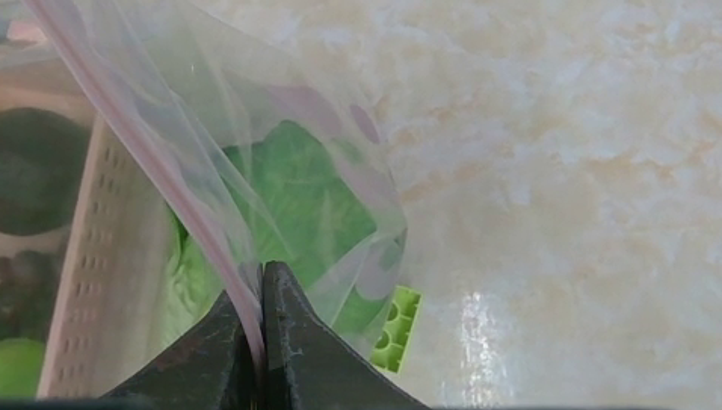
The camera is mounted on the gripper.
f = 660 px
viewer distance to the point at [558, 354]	39.2 centimetres
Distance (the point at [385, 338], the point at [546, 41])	21.0 centimetres
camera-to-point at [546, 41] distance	42.3 centimetres
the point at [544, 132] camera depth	41.3 centimetres
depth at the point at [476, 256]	39.9 centimetres
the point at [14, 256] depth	37.1 centimetres
